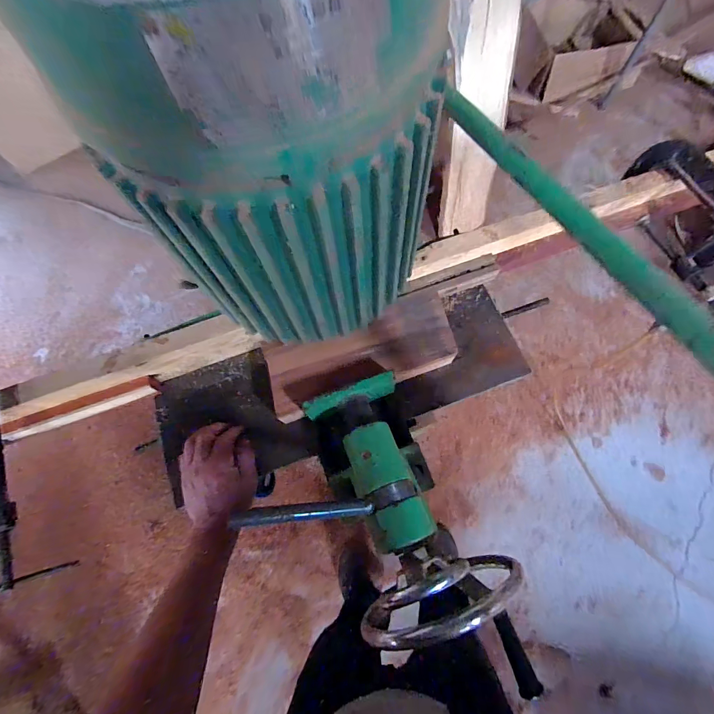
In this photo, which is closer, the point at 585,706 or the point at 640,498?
the point at 585,706

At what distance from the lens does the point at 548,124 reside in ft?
6.149

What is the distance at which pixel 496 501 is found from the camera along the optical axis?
1280 mm

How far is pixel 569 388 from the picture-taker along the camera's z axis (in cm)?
137.0

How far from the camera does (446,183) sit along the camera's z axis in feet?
4.588

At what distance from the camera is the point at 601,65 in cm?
170.1

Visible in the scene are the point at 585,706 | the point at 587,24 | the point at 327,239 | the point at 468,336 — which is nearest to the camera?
the point at 327,239

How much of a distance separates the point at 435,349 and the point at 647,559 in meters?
1.286

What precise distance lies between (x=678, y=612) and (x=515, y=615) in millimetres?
490

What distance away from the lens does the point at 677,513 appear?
3.983 feet

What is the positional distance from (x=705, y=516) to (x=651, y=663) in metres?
0.481

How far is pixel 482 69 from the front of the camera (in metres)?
1.084

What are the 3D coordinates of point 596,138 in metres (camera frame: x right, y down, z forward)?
(1.234, -1.131, 1.881)

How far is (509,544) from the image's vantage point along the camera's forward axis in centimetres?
123.9

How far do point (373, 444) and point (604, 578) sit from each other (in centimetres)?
128.8

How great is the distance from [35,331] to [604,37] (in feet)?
10.384

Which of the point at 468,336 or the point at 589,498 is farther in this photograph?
the point at 589,498

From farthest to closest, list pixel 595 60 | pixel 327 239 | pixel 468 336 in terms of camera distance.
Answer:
pixel 595 60, pixel 468 336, pixel 327 239

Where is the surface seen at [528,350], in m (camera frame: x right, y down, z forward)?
(0.703, -0.026, 1.493)

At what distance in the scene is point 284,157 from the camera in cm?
14.6

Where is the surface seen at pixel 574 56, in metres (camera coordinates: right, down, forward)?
(1.007, -1.396, 1.690)

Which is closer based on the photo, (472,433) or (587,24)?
(472,433)
